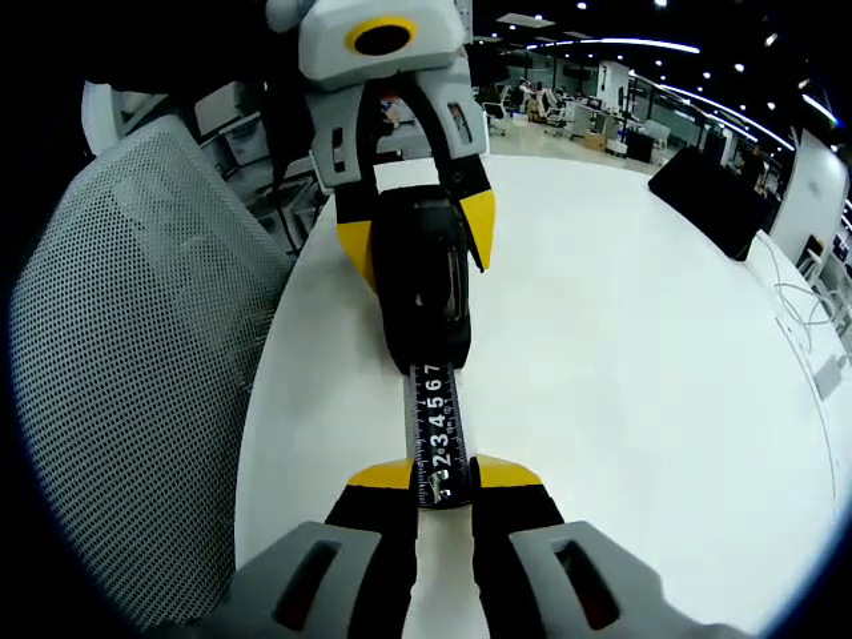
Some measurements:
Operator: Does the tape measure near 439,438 stretch wider than 0.4 inches?
Robot: yes
